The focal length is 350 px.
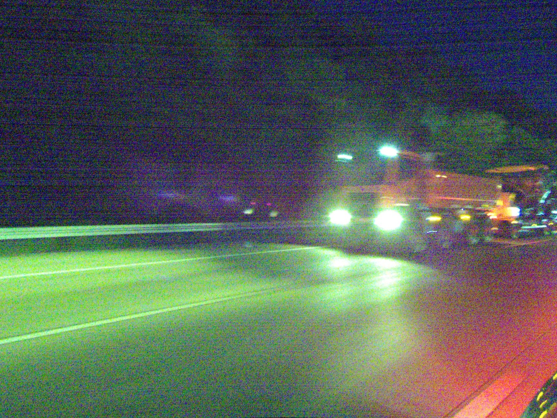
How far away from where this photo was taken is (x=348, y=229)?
41.3ft

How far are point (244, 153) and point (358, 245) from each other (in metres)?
10.1

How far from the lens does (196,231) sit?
550 inches

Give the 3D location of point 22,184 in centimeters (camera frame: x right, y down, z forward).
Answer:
(-992, -93, 1357)

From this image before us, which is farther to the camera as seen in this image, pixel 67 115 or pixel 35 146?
pixel 67 115

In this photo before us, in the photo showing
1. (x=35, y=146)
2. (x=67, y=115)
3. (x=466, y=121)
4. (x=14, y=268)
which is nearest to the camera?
(x=14, y=268)

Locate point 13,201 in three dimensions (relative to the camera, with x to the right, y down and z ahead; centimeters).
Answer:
(-940, -26, 1243)

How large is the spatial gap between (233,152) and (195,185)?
4412 millimetres

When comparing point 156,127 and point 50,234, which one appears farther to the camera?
point 156,127

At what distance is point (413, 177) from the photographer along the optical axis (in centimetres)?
1115

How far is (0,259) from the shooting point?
8.84 m

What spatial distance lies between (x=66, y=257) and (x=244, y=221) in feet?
31.3

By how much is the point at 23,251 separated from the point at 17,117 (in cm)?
779

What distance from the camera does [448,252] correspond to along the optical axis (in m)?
11.1

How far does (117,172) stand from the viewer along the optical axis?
16.3 metres

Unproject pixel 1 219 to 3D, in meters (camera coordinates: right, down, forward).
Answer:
(-9.34, 0.35, 11.84)

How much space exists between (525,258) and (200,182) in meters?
14.2

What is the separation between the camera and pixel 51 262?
8.53 meters

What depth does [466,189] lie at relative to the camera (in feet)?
43.5

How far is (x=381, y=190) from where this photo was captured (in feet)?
36.2

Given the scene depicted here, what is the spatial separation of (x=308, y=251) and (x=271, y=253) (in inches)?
51.7

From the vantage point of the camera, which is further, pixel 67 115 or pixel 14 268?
pixel 67 115

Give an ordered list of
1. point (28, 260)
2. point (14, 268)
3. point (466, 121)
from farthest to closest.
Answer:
point (466, 121) → point (28, 260) → point (14, 268)
